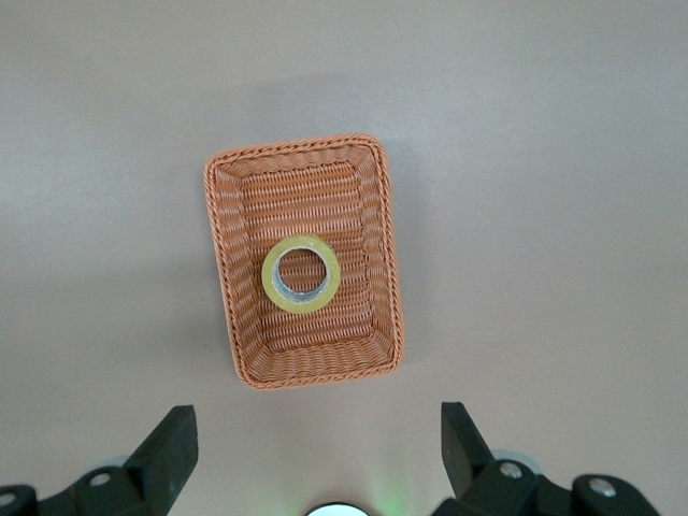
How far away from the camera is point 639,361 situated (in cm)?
67.1

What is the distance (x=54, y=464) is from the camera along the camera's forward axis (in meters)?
0.672

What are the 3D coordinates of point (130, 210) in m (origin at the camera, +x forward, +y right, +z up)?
(0.609, -0.318, 0.073)

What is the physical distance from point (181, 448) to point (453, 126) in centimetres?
56.9

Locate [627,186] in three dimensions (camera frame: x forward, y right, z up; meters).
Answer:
(0.621, 0.423, 0.110)

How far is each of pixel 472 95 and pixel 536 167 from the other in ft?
0.470

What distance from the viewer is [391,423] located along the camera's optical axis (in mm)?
677

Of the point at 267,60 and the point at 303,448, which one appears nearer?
the point at 267,60

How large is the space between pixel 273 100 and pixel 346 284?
0.287m

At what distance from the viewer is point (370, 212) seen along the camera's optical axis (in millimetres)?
591

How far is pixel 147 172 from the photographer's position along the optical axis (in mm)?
600

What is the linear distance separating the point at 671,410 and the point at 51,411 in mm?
1011

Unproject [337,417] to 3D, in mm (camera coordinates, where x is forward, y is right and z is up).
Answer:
(672, -16, -256)

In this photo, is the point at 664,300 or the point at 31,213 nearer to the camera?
the point at 31,213

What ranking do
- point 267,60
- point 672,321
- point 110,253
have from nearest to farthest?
point 267,60, point 110,253, point 672,321

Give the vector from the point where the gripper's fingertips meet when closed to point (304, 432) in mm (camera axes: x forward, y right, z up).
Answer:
(510, -57, -222)

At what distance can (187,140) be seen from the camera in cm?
59.3

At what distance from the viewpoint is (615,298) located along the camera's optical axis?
0.651 meters

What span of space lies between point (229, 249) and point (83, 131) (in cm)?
27.1

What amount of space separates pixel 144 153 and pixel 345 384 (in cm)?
46.0

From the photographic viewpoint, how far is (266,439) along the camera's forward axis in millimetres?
674

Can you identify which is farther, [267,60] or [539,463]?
[539,463]

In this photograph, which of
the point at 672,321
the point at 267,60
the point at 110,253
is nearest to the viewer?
the point at 267,60

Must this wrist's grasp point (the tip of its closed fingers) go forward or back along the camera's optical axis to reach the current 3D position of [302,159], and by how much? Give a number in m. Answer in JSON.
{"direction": "forward", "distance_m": 0.417}

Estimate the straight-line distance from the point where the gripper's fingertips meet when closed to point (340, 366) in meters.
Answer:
0.459

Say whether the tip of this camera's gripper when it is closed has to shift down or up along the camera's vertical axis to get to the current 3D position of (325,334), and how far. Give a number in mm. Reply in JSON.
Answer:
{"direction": "down", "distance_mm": 58}

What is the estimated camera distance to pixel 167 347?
25.27 inches
